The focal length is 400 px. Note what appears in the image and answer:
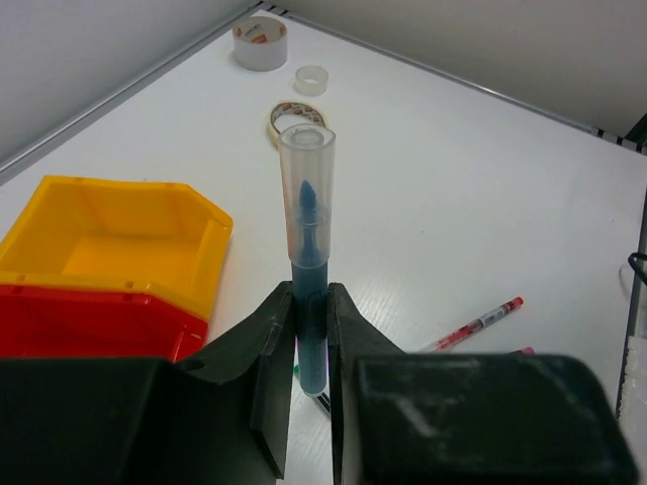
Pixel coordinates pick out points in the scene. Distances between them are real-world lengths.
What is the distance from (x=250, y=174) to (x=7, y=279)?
27.2 cm

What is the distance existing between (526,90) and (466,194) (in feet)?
1.03

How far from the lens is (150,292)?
313mm

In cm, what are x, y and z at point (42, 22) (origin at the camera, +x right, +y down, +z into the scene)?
(-35.6, -28.3, 49.1)

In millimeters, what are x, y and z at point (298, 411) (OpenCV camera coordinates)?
(-24, 145, 347)

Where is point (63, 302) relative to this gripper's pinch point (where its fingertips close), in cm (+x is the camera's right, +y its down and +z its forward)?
(-20.3, 2.7, 16.0)

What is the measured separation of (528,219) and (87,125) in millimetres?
602

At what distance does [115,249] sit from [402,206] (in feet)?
1.08

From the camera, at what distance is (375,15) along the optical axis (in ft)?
2.34

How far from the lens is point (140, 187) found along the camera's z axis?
0.38 m

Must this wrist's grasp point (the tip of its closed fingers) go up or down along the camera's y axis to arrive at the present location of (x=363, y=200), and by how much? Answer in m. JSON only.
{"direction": "up", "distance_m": 0.074}

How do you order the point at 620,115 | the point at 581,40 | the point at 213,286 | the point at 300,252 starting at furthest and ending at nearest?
the point at 620,115 > the point at 581,40 > the point at 213,286 > the point at 300,252

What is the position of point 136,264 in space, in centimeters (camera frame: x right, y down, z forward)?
(-19.9, 1.8, 41.2)

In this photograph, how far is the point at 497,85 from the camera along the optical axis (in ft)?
2.28

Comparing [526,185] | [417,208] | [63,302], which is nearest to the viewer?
[63,302]

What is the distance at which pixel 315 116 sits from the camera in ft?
1.81

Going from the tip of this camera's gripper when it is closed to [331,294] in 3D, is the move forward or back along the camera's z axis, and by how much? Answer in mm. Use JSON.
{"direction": "back", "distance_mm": 20}

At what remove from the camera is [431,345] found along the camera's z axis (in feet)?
1.28

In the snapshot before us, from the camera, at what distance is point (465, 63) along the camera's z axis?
2.284 feet

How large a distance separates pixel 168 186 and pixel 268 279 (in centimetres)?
13.5

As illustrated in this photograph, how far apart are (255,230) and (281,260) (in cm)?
5.0

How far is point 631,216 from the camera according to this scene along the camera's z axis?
501mm

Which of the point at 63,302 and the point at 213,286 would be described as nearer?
the point at 63,302

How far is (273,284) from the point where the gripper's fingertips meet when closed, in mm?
270

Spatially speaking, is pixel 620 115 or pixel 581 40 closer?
pixel 581 40

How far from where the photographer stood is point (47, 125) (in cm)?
54.7

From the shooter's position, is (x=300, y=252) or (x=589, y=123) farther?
(x=589, y=123)
